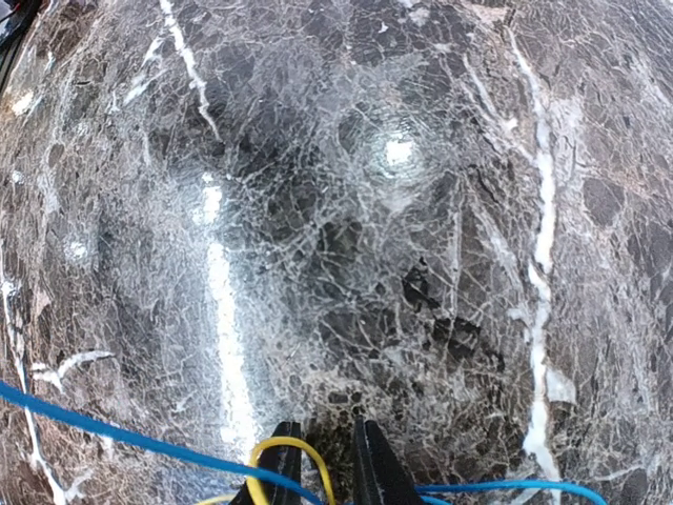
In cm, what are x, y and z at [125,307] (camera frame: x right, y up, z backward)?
(-8.0, -2.1, -12.7)

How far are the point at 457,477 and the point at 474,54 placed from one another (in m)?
0.141

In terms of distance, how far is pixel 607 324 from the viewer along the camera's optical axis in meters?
0.084

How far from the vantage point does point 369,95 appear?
11.7cm

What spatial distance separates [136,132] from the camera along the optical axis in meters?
0.144

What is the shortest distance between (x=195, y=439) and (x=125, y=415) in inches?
1.37

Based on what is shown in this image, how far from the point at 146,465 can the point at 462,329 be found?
126 millimetres

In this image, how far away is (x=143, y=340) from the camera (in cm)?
12.2

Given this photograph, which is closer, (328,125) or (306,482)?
(306,482)

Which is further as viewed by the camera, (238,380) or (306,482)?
(238,380)

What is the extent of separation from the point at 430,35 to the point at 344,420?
0.452ft

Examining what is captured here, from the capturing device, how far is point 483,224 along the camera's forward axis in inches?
3.93

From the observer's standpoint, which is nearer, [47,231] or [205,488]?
[205,488]

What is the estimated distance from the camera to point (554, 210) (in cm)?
9.4

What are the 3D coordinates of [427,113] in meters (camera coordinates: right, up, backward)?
(0.033, 0.046, -0.111)

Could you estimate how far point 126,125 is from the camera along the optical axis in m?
0.147

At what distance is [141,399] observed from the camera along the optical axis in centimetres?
11.7

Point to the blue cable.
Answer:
[106,426]
